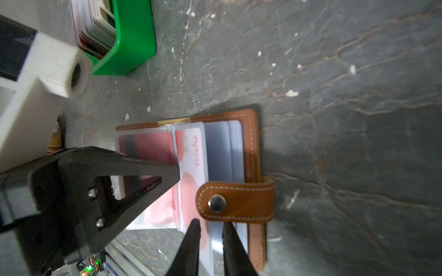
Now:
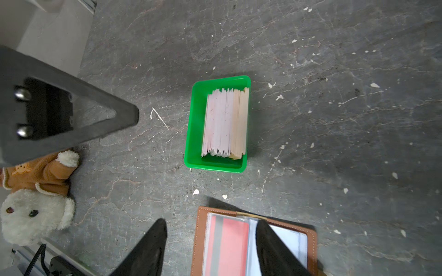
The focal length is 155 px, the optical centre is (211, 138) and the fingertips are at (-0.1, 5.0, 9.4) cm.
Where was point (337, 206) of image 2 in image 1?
[288, 42]
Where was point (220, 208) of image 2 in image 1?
[138, 123]
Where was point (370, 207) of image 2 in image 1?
out of view
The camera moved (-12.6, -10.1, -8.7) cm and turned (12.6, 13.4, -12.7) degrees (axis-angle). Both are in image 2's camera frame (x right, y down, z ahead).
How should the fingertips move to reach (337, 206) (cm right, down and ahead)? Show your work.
Same point in image 1: (288, 42)
Lens distortion: small
Corrected for the turn = (288, 42) rotated by (-12.6, -13.4, 12.7) degrees = (255, 102)
Disparity in y = 102 - 206 = -104 px
Pixels from centre = 102 - 138 = -36 px
Depth = (focal length · move down - pixels from centre · move ahead) / disparity = (155 · (-10.1) - (-36) · (-8.7)) / (-104) = (-1565.5 - 313.2) / (-104) = -1878.7 / (-104) = 18.1 cm
Right of the camera ≈ 14.7 cm
Down from the camera ≈ 7.5 cm
Offset = (right, down, depth) - fingertips = (14.7, 7.5, 18.1) - (-0.1, 5.0, 9.4) = (14.8, 2.5, 8.7) cm
Between the fingers? no
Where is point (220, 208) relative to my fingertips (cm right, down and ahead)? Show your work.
Same point in image 1: (138, 123)
Lens distortion: small
Corrected for the turn = (138, 123) rotated by (-12.6, -13.4, 12.7) degrees = (91, 135)
Disparity in x = 91 - 220 = -129 px
Pixels from centre = 91 - 211 = -120 px
Depth = (focal length · move right - pixels from centre · move ahead) / disparity = (155 · (-12.6) - (-120) · (-8.7)) / (-129) = (-1953 - 1044) / (-129) = -2997 / (-129) = 23.2 cm
Right of the camera ≈ 1.3 cm
Down from the camera ≈ 9.9 cm
Offset = (right, down, depth) - fingertips = (1.3, 9.9, 23.2) - (-0.1, 5.0, 9.4) = (1.4, 4.9, 13.8) cm
Between the fingers? no
